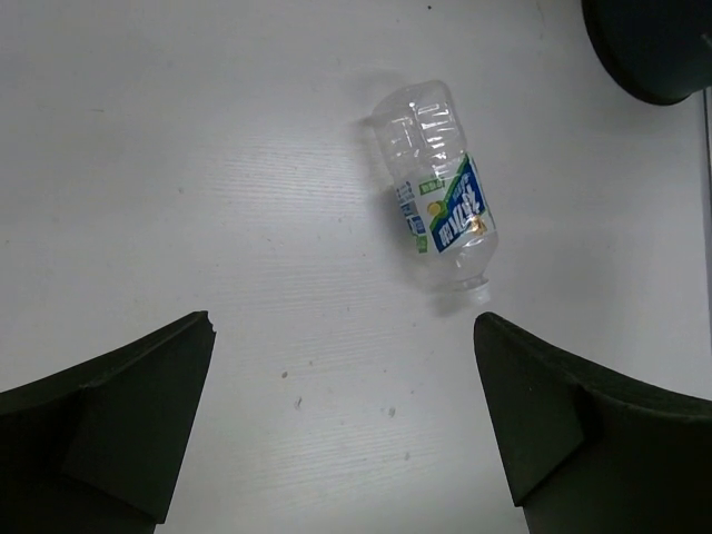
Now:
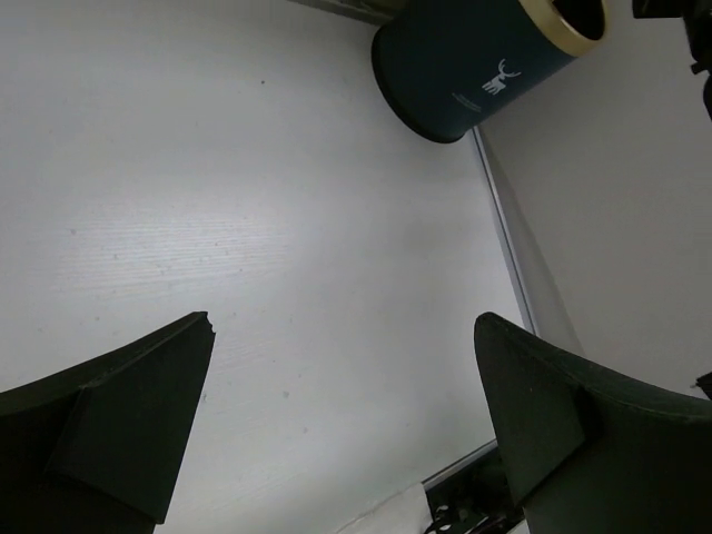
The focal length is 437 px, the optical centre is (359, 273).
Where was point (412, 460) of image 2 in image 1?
hidden
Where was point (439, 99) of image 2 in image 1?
[678, 43]
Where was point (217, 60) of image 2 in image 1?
out of view
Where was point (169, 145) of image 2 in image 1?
[303, 87]
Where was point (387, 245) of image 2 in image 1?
[552, 241]
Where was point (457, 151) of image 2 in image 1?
[676, 116]
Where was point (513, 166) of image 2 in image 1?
out of view
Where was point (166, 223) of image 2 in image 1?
[286, 187]
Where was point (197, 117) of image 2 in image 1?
[341, 52]
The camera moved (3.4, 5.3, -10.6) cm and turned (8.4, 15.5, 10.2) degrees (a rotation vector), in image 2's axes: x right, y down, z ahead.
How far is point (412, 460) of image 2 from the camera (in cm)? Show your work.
Match in image 1: hidden, so can't triangulate
Estimated depth ~ 55.9 cm
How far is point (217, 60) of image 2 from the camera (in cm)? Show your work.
Match in image 1: out of view, so can't triangulate
Estimated depth ~ 53.5 cm
